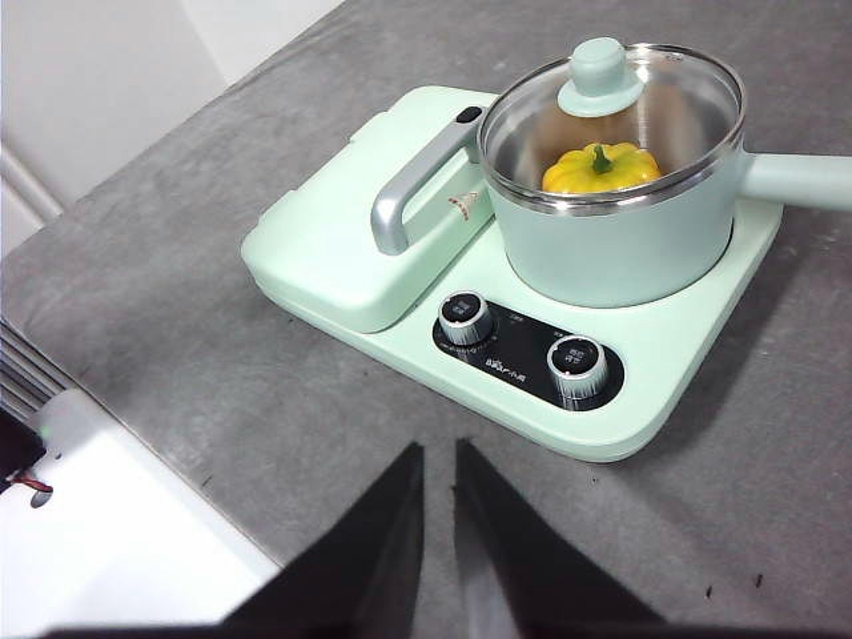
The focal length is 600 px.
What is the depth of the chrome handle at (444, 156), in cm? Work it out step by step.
Physical span ≈ 12.7 cm
Opposite edges: (376, 240), (482, 111)
Span in the image = √((482 - 376)² + (240 - 111)²) = 167 px
Distance from the camera = focal length · physical span / span in the image = 600 · 12.7 / 167 = 45.6 cm
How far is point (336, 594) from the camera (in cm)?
7.1
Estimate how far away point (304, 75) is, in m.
0.886
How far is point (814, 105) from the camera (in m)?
0.536
